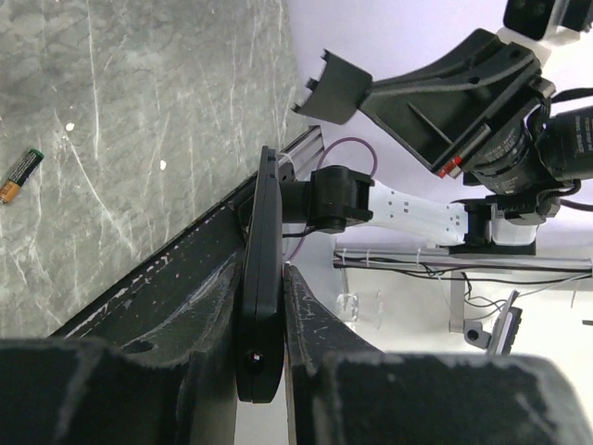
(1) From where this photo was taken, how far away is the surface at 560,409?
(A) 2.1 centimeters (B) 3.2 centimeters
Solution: (B) 3.2 centimeters
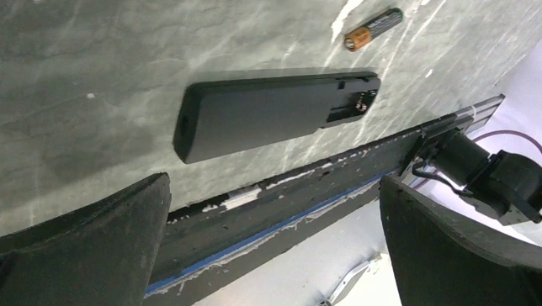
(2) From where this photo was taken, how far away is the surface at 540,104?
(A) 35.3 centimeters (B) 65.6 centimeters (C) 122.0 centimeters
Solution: (B) 65.6 centimeters
